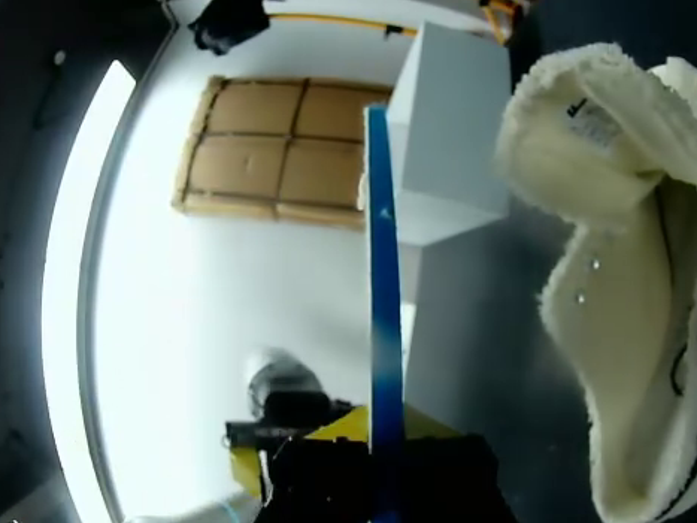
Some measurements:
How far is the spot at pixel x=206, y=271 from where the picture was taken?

5.0 ft

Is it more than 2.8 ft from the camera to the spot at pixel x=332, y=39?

yes

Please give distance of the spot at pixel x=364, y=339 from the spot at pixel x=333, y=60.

5.3 ft

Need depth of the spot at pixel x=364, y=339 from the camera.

5.0 ft

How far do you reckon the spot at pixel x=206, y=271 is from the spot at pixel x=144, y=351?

2.0 ft

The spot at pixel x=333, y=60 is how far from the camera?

5.4 ft

